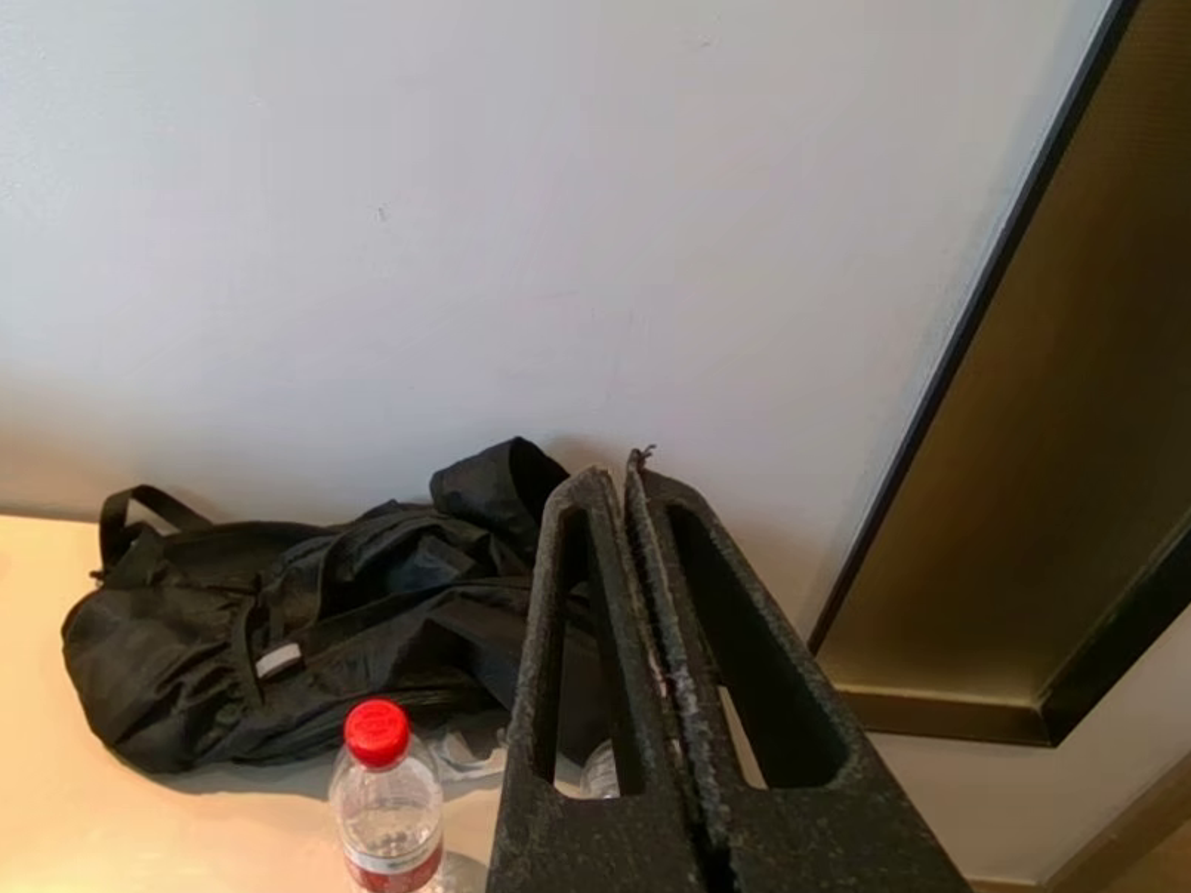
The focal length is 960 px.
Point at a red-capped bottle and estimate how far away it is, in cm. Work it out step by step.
Location: (383, 794)
Endpoints: (336, 813), (440, 810)
Size in pixels = sqrt((440 - 336)**2 + (813 - 810)**2) = 104 px
Physical size ~ 5.5 cm
Depth = focal length * physical size / size in pixels = 960 * 5.5 / 104 = 50.8 cm
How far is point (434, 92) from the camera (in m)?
0.531
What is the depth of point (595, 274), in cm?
61.1
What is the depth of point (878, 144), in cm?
53.0
